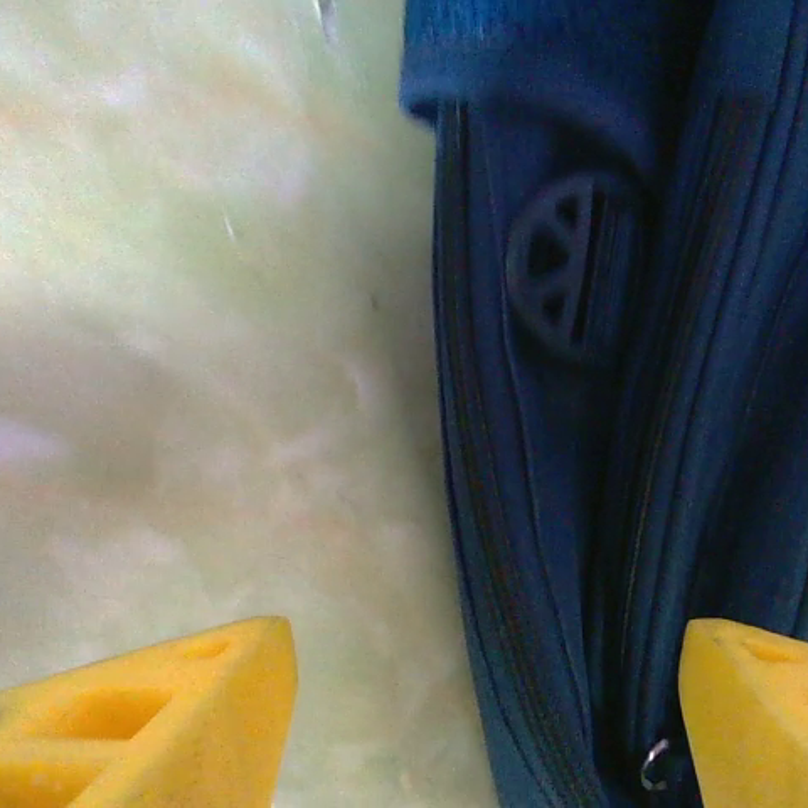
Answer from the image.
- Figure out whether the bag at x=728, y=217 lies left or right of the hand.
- Right.
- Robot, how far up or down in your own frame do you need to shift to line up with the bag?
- 4.4 centimeters up.
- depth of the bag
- 11.6 centimeters.
